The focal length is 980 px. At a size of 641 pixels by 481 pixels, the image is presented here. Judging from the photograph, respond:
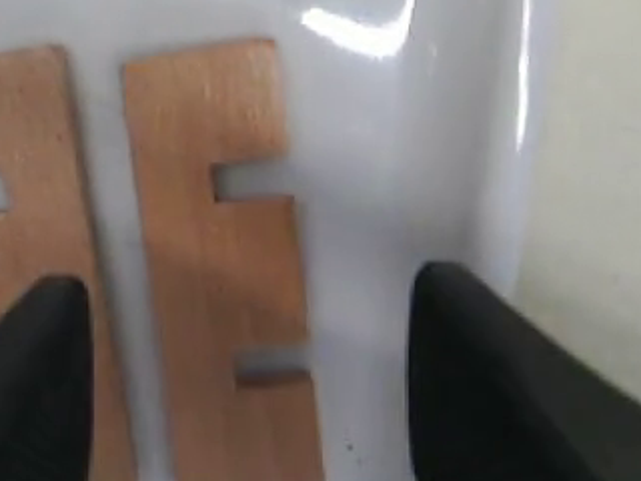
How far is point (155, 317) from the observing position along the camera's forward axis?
0.168 m

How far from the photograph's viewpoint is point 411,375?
0.400 ft

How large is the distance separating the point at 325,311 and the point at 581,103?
55 millimetres

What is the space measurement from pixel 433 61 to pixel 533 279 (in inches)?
1.59

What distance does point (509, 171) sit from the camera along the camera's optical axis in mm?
169

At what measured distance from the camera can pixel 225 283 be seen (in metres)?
0.165

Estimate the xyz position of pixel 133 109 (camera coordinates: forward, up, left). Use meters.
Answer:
(0.158, 0.021, 0.030)

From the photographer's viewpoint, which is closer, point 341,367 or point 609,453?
point 609,453

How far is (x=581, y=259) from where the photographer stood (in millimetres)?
175

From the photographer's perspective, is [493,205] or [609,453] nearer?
[609,453]

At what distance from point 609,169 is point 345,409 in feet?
0.198

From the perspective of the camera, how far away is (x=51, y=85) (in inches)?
6.16

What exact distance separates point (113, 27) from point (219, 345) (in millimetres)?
56

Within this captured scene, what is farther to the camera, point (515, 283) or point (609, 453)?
point (515, 283)

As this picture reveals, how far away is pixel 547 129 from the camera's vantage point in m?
0.169

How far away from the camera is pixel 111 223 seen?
16.6 cm

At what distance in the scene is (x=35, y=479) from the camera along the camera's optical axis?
9.3 cm

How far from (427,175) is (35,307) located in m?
0.083

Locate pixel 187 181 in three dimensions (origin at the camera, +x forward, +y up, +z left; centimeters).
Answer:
(16.2, 1.0, 2.2)

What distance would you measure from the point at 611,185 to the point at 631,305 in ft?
0.071

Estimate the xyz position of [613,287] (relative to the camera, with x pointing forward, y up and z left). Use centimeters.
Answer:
(17.7, -0.7, -4.9)
